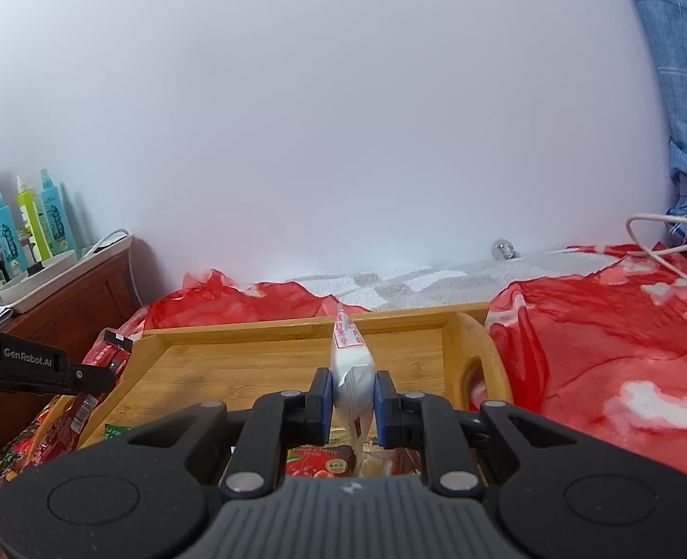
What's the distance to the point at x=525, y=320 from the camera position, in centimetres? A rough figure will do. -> 29 centimetres
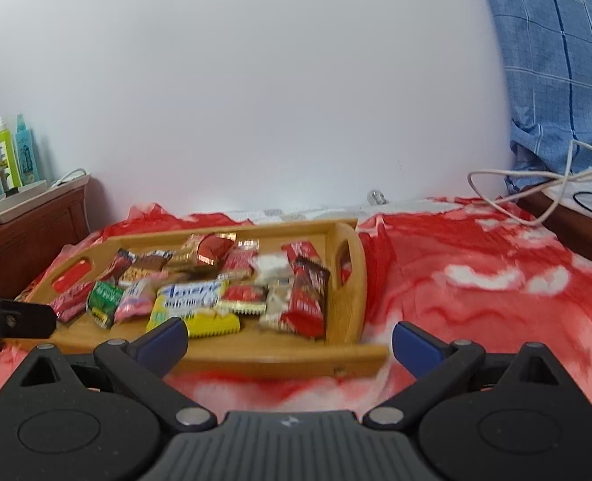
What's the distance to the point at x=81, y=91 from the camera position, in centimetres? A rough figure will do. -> 61 centimetres
